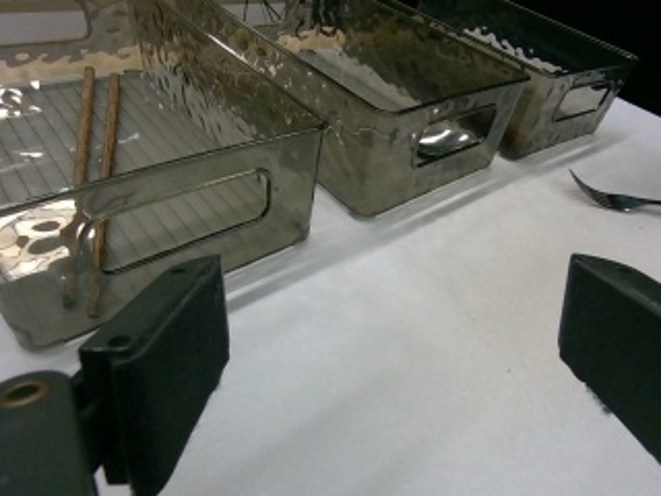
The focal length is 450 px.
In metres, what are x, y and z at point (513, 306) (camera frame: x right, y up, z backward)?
(0.106, -0.034, -0.252)

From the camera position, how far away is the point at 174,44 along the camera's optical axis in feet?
1.083

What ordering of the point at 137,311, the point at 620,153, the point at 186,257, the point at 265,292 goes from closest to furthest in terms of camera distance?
the point at 137,311 < the point at 186,257 < the point at 265,292 < the point at 620,153

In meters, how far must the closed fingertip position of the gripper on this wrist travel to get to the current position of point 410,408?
0.109

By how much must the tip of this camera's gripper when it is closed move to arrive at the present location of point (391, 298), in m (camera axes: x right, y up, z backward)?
(0.017, -0.020, -0.134)

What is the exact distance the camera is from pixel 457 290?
0.843 feet

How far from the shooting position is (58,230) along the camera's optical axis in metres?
0.168

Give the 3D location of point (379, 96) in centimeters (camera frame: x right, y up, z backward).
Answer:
(4.8, 14.9, -43.7)

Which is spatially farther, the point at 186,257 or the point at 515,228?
the point at 515,228

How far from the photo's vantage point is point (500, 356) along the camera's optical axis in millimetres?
226

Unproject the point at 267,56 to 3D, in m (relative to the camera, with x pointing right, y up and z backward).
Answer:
(-0.041, 0.127, -0.300)

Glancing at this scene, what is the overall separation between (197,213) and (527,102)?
0.267 meters

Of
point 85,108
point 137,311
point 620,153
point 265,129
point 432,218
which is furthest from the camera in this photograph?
point 620,153

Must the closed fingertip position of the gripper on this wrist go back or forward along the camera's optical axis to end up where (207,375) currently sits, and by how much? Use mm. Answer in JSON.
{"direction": "back", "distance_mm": 24}

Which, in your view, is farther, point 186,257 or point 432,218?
point 432,218

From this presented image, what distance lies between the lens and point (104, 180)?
0.167 metres

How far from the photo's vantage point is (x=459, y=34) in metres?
0.365

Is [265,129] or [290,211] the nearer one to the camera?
[290,211]

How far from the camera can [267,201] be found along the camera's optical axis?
229mm

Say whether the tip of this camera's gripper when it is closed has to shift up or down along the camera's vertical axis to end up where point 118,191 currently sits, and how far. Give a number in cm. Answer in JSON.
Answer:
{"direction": "up", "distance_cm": 2.9}

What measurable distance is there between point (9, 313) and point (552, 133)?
1.325 ft

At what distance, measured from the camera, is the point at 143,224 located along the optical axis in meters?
0.263

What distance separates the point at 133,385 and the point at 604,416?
8.72 inches

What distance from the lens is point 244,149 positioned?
0.199 meters

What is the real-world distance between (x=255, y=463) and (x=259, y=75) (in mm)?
197

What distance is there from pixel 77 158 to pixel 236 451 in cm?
22.0

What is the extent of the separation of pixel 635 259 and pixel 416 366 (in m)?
0.198
